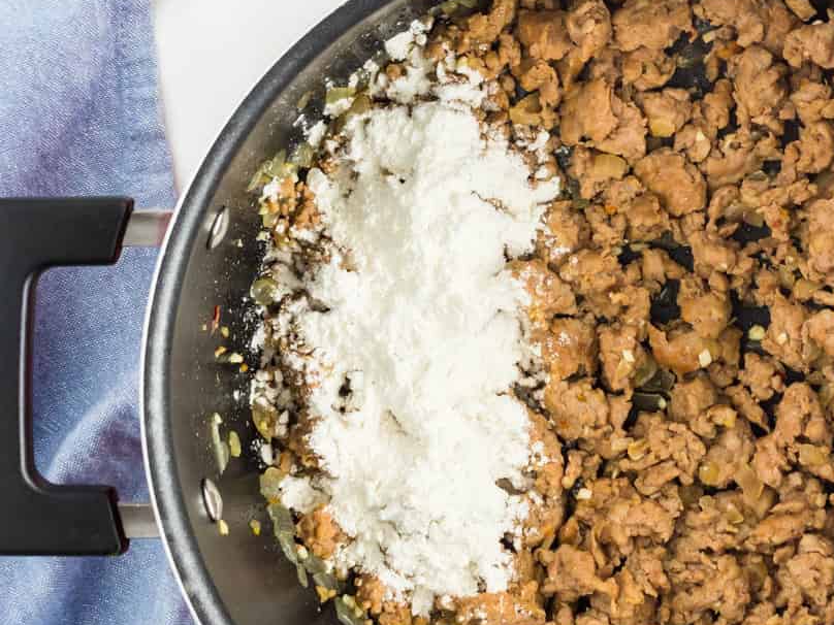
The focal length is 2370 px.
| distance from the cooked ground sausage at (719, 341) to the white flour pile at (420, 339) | 8.4 cm |
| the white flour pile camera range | 63.4 cm |
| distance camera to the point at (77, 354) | 67.0 cm |
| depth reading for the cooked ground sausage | 65.7 cm |
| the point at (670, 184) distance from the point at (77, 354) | 17.5 cm |
